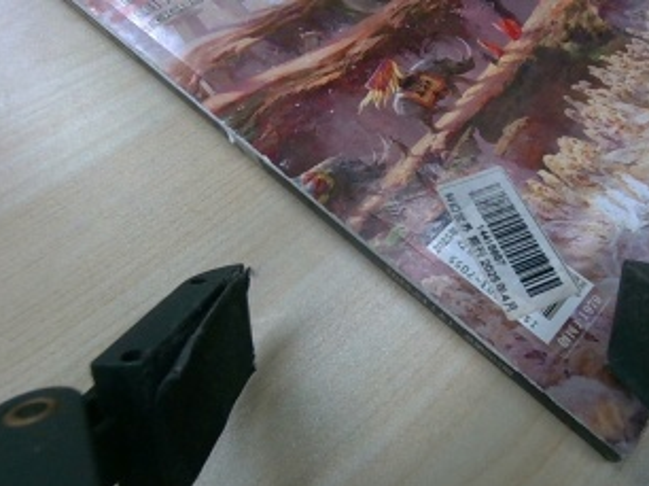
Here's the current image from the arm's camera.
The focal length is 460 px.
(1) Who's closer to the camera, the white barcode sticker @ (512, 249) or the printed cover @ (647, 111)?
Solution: The white barcode sticker.
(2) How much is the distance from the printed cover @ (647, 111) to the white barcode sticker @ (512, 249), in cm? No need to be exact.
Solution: 6 centimetres.
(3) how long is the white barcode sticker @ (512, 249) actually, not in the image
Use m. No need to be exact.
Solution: 0.04 metres.
